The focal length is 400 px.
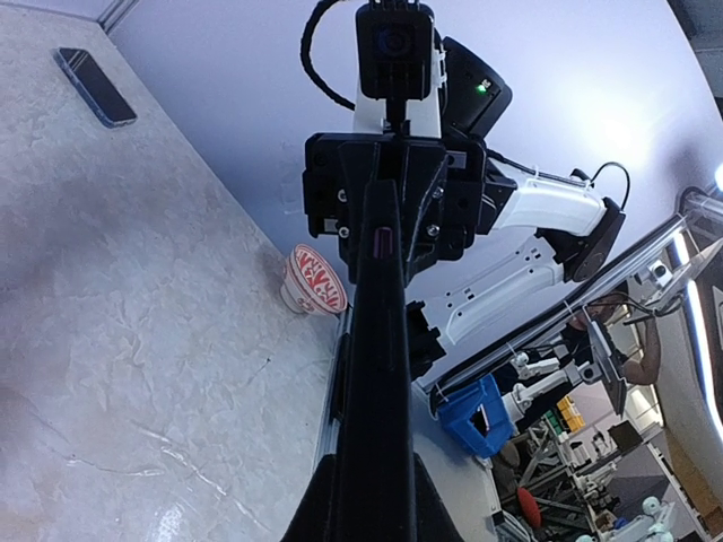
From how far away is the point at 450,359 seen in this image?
816 millimetres

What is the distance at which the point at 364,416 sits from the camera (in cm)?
6.8

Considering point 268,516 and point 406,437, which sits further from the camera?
point 268,516

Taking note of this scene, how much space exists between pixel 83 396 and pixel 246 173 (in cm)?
53.7

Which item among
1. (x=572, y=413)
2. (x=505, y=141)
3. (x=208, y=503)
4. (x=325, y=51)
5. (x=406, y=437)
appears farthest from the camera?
(x=572, y=413)

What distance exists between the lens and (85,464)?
0.187m

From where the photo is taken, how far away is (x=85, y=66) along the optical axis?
399 mm

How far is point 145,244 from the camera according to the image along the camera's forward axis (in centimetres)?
36.6

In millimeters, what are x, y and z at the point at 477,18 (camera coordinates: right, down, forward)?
(193, -428, 563)

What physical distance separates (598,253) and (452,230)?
34.8 cm

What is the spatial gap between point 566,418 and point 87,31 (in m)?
4.348

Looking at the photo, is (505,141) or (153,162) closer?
(153,162)

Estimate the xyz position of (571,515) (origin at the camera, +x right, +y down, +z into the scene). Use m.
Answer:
(1.765, 2.065, 2.628)

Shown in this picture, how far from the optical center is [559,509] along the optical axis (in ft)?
8.849

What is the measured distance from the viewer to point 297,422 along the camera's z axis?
41.3 centimetres

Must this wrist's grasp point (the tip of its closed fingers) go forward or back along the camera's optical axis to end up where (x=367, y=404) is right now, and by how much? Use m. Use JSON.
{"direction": "back", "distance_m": 0.024}

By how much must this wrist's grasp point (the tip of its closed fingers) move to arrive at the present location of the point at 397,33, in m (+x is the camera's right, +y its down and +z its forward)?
(0.014, -0.157, 0.061)

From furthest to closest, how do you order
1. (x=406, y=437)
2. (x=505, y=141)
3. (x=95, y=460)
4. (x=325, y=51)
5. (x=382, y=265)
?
(x=505, y=141)
(x=325, y=51)
(x=95, y=460)
(x=382, y=265)
(x=406, y=437)

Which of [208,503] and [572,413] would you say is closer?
[208,503]

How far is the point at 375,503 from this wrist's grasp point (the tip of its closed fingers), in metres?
0.042

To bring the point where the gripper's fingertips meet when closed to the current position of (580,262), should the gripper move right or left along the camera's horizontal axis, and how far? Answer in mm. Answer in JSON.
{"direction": "right", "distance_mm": 279}

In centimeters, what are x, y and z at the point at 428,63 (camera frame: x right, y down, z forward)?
(3.0, -9.6, 16.6)

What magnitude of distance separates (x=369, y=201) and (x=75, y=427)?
23.3 centimetres

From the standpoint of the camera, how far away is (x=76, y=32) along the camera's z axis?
0.428 m

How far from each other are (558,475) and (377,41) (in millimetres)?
3922

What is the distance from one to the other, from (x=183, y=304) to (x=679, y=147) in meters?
0.915

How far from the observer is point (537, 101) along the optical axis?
61.1 centimetres
